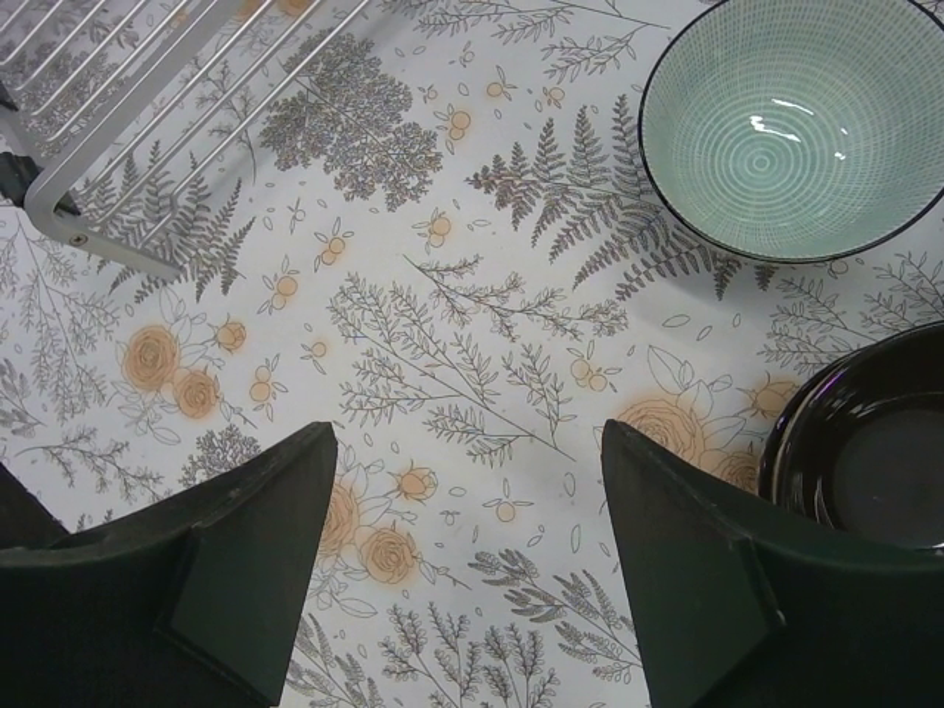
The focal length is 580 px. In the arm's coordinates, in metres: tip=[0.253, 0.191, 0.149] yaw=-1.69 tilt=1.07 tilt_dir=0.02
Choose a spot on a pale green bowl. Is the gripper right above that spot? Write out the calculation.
Pale green bowl: at (791, 114)
Spot straight below the gripper: (544, 449)
Error right in the picture ≈ 0.114 m
Error up in the picture ≈ 0.141 m
Picture right, in the arm's axes = (cos(yaw), sin(yaw)) = (cos(-1.69), sin(-1.69)) = (-0.119, -0.993)
Picture up, in the arm's axes = (-sin(yaw), cos(yaw)) = (0.993, -0.119)
Move = error right × picture right + error up × picture up = 0.114 × (-0.119, -0.993) + 0.141 × (0.993, -0.119) = (0.126, -0.130) m
New position = tip + move = (0.253, 0.191) + (0.126, -0.130) = (0.379, 0.061) m
Length of the move = √(0.126² + (-0.130)²) = 0.181 m
Lined up (within 0.02 m)? 0.181 ≥ 0.02, so no
